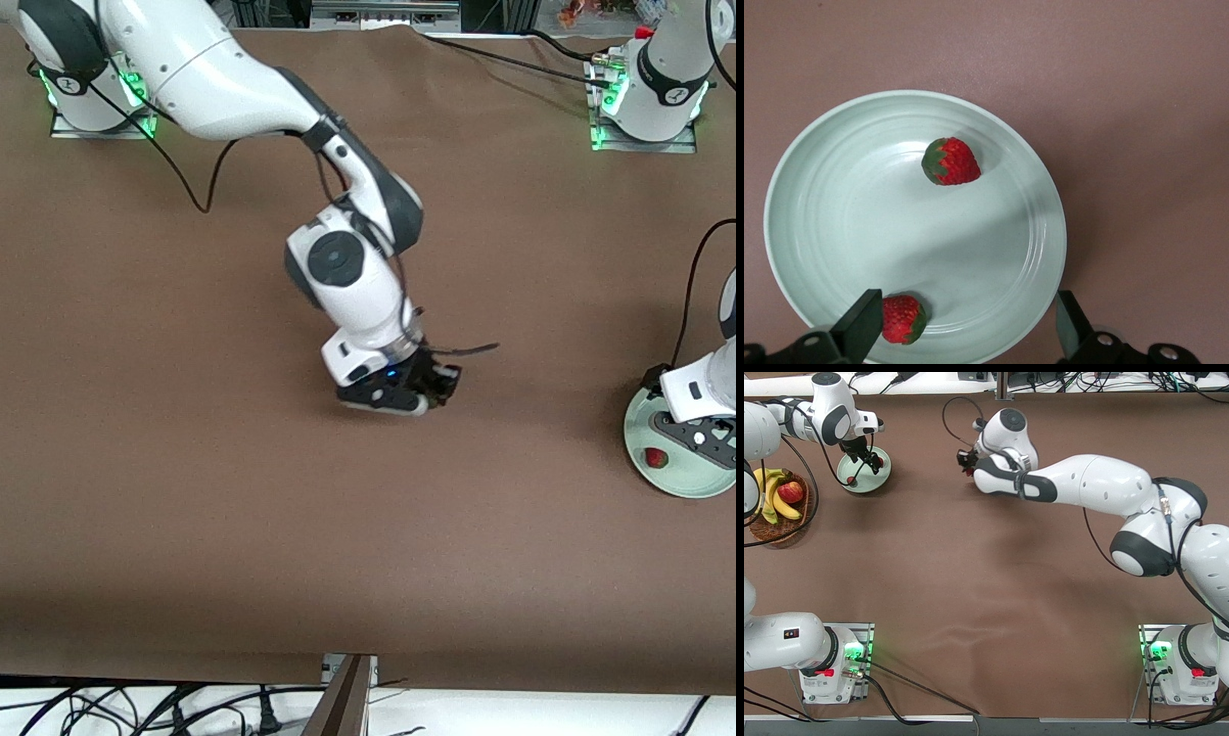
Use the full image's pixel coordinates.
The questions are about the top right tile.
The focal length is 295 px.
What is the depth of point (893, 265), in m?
0.218
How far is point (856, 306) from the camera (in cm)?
13.0
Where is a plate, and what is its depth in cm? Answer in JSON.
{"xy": [819, 228], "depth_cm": 20.8}
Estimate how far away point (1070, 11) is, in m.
0.184
